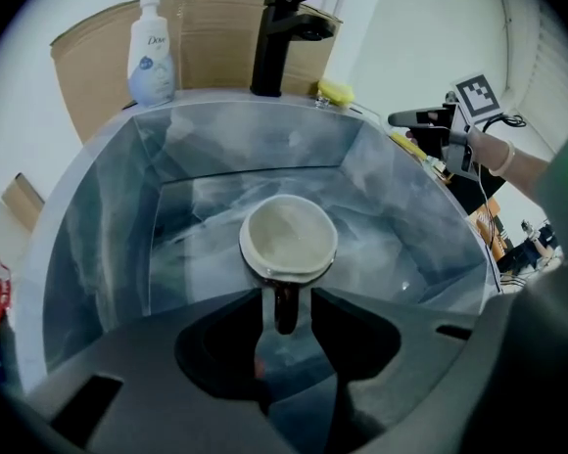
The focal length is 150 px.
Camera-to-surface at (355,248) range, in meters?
Maybe 0.216 metres.

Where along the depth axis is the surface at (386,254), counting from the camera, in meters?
It's 0.217 metres away.

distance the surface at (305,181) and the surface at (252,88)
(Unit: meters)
approx 0.201 metres

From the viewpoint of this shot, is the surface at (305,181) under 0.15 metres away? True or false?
false

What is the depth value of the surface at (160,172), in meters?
Roughly 0.202 metres.

